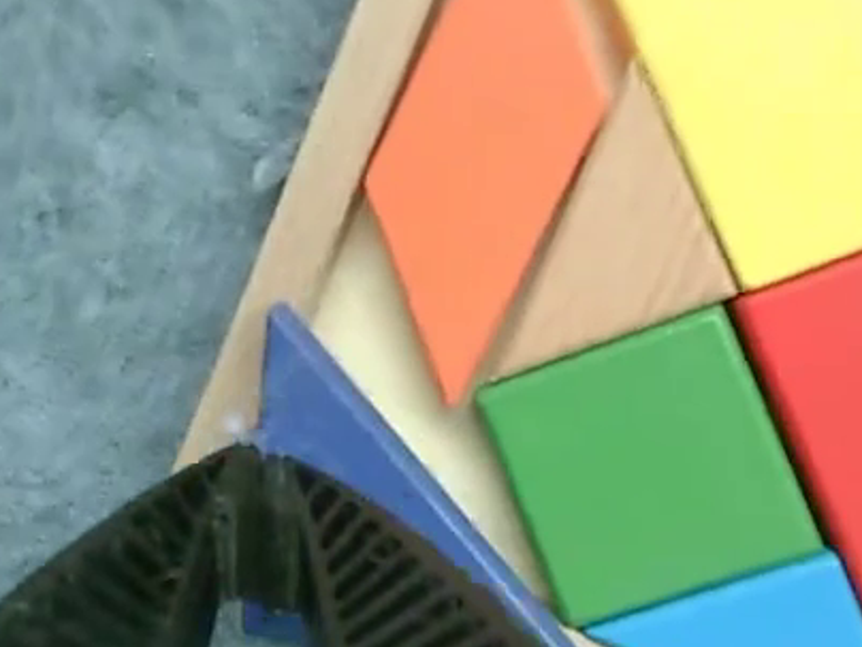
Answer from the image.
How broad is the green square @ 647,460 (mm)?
I'd estimate 34 millimetres.
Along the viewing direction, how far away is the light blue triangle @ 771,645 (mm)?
Depth: 125 millimetres.
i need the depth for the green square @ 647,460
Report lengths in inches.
5.0 inches from the camera.
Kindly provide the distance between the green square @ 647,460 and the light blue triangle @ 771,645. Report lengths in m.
The distance is about 0.028 metres.
